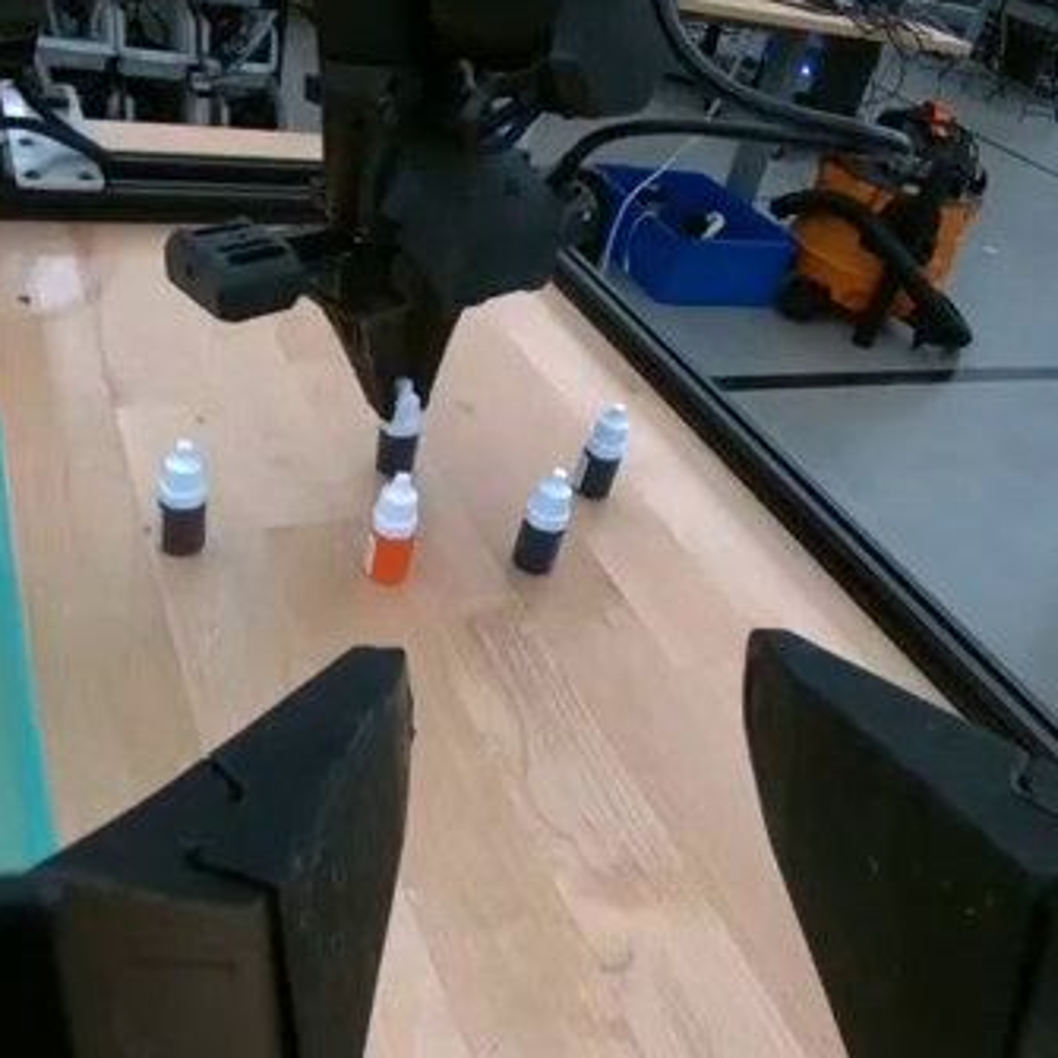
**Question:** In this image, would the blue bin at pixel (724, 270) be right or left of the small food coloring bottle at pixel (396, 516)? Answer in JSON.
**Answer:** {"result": "right"}

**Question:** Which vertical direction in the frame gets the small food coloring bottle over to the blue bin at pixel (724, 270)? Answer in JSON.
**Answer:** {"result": "up"}

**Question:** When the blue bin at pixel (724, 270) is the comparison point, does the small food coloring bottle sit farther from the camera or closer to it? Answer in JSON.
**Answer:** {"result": "closer"}

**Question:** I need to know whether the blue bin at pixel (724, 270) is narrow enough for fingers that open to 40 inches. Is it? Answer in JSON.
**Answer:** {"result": true}

